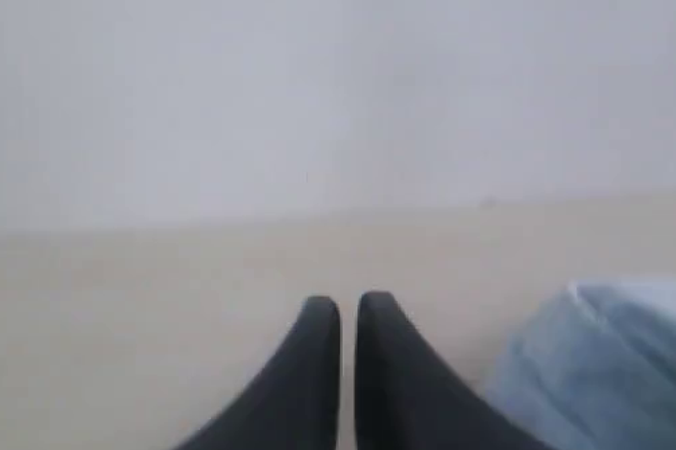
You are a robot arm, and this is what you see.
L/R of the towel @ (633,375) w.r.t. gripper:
right
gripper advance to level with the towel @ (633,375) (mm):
273
